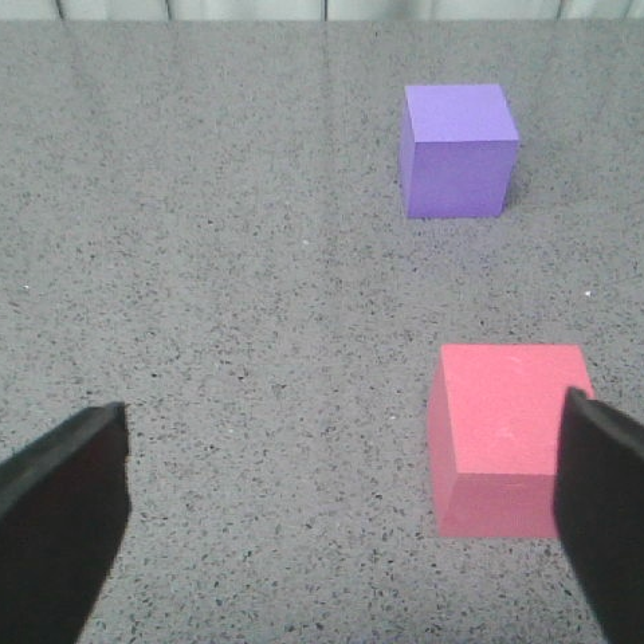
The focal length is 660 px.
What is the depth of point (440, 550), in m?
0.283
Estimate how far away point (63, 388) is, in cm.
33.8
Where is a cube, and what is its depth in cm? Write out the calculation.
Location: (498, 395)
Edge pixels: (510, 345), (510, 535)
Apparent size = 535 - 345 = 190 px
Physical size ~ 8.0 cm
Depth = focal length * physical size / apparent size = 660 * 8.0 / 190 = 27.8 cm
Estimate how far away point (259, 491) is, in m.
0.300
